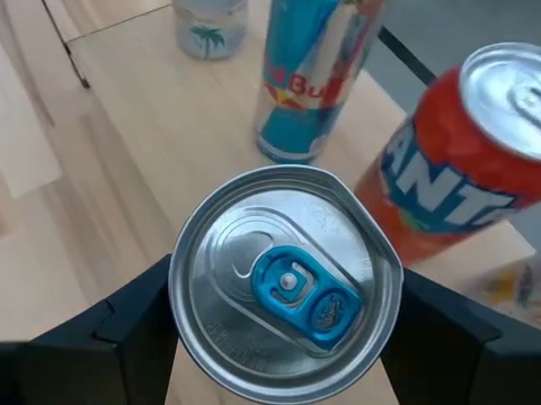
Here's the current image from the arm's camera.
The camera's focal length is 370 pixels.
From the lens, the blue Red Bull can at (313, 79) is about 0.19 m away.
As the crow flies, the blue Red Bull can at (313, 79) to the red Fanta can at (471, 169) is 0.08 m.
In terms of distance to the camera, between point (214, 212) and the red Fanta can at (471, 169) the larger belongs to the red Fanta can at (471, 169).
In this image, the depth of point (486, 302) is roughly 0.21 m.
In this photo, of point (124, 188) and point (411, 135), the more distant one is point (124, 188).
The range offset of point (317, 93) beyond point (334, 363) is 0.12 m.
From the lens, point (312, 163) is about 0.27 m away.
